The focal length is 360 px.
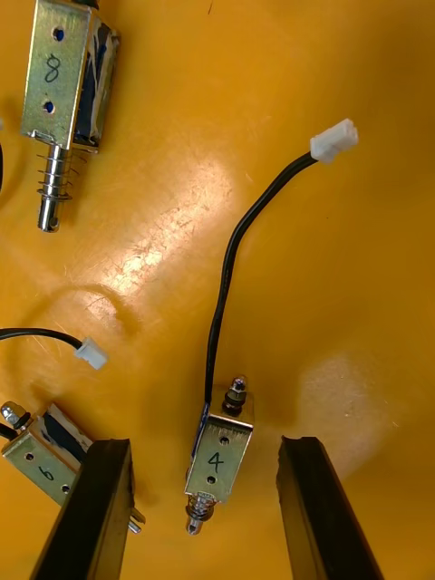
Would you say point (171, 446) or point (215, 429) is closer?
point (215, 429)

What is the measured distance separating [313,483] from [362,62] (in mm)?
101

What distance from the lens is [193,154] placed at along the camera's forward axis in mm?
95

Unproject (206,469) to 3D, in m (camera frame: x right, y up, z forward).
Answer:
(-0.001, -0.055, 0.103)

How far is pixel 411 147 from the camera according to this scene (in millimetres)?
88

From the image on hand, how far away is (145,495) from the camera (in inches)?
4.97

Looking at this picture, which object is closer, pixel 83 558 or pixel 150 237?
pixel 83 558

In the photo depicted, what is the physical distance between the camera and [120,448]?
3.78 inches

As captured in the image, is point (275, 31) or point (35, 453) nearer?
point (275, 31)

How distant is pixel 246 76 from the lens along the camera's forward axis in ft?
0.290

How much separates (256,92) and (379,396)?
0.093m

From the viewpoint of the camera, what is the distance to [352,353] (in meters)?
0.104

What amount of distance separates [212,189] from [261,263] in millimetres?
24

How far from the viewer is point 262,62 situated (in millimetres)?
87

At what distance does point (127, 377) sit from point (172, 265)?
0.041 m

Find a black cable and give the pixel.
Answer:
(227,271)

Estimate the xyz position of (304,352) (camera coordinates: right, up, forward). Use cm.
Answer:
(2.8, -2.1, 10.6)

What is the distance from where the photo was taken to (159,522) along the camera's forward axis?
12.9 cm
